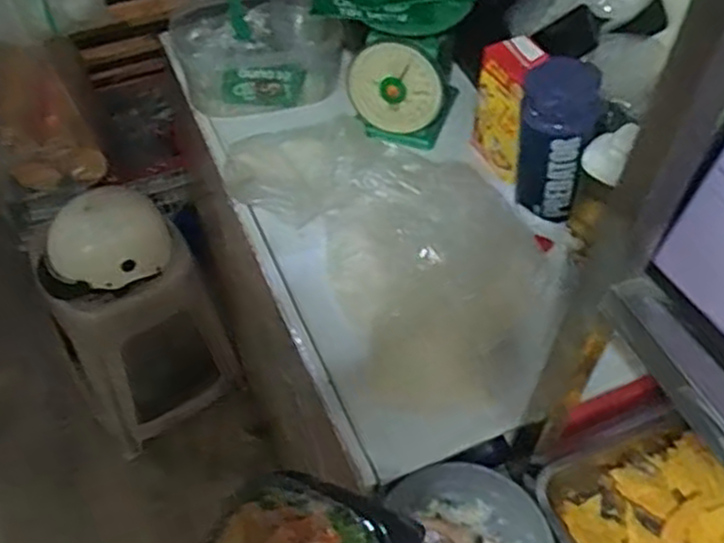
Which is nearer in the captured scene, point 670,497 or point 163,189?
point 670,497

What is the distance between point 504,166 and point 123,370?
1.083m

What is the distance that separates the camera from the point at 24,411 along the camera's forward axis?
1.709 m

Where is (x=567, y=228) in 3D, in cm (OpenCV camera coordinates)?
(27.2, -5.7, 99.3)

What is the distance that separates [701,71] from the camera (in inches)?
15.90

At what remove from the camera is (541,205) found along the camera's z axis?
0.977 metres

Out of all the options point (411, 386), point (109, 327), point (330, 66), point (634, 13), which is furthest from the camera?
point (109, 327)

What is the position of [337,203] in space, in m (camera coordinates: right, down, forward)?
(-0.033, -0.090, 0.984)

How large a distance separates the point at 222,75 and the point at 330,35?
0.556 feet

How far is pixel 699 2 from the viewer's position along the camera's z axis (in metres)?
0.389

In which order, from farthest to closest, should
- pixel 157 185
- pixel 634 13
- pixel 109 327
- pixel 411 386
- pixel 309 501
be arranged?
pixel 157 185 → pixel 109 327 → pixel 634 13 → pixel 411 386 → pixel 309 501

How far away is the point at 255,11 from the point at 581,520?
84.3 centimetres

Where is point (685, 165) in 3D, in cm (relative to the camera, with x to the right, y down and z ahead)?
(20.2, -6.6, 46.6)

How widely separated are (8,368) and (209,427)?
50.3 centimetres

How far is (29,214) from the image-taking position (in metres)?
1.947

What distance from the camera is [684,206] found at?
502 mm

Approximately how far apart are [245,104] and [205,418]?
1.015 meters

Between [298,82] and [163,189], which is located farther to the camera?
[163,189]

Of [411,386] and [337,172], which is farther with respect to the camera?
[337,172]

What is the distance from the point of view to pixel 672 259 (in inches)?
20.51

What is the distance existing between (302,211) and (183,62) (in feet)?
1.007

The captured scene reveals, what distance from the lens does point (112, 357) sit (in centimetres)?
173.7

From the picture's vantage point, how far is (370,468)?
0.800 metres
